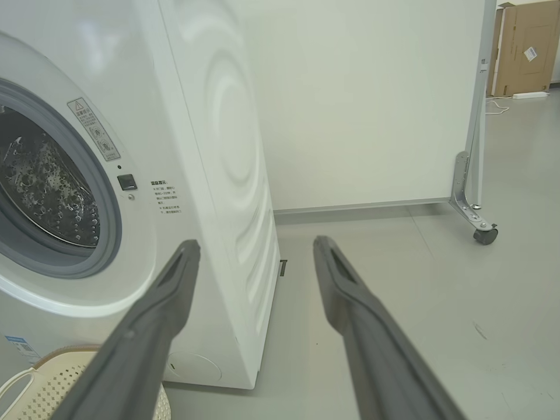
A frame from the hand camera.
Let me know the depth of the point at [368, 190].
a. 1.435 m
b. 0.695 m
c. 0.999 m
d. 0.484 m
-> c. 0.999 m
Guess how far the point at [548, 44] is from the lens.
a. 2.349 m
b. 3.637 m
-> a. 2.349 m
Can you tell how far the point at [116, 310] is from the camera?
a. 0.476 m
b. 0.250 m
c. 0.131 m
-> a. 0.476 m
